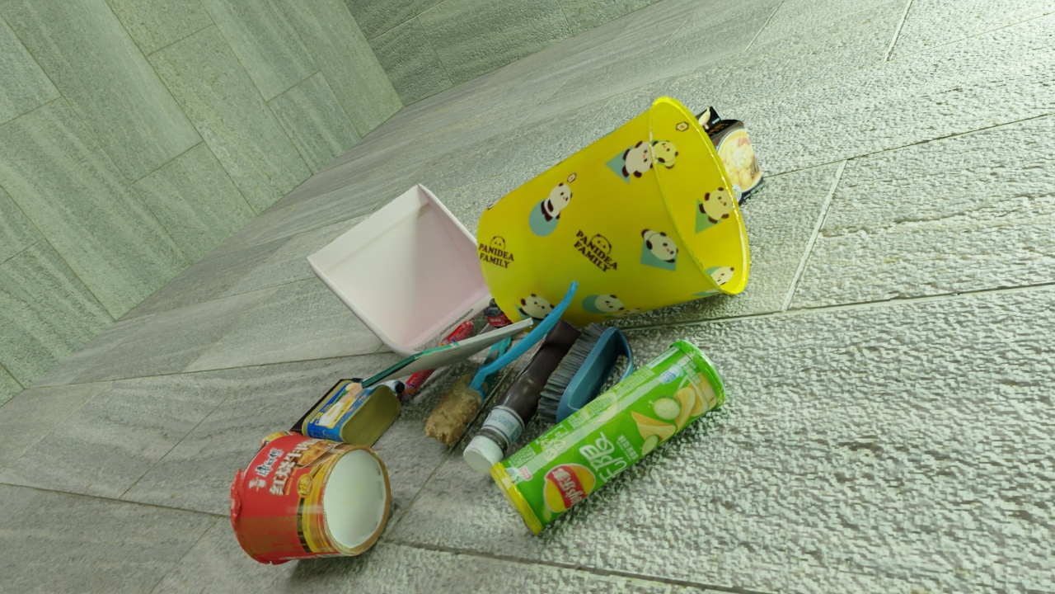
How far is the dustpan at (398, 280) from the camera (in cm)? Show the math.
Edge pixels: (354, 314), (469, 231)
Physical size across the view ≈ 20.8 cm
Size in pixels = √((469 − 354)² + (314 − 231)²) = 142 px
Focal length ≈ 760 px
Distance = focal length × physical size / size in pixels = 760 × 20.8 / 142 = 111.3 cm
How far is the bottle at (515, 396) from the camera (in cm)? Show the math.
Edge pixels: (575, 327), (470, 467)
Physical size across the view ≈ 18.8 cm
Size in pixels = √((575 − 470)² + (467 − 327)²) = 175 px
Distance = focal length × physical size / size in pixels = 760 × 18.8 / 175 = 81.6 cm
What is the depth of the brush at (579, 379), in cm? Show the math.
Edge pixels: (537, 409), (630, 346)
Physical size across the view ≈ 11.8 cm
Size in pixels = √((630 − 537)² + (409 − 346)²) = 112 px
Distance = focal length × physical size / size in pixels = 760 × 11.8 / 112 = 80.1 cm
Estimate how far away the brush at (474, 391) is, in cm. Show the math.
Edge pixels: (576, 281), (441, 442)
Physical size across the view ≈ 23.1 cm
Size in pixels = √((576 − 441)² + (442 − 281)²) = 210 px
Distance = focal length × physical size / size in pixels = 760 × 23.1 / 210 = 83.6 cm
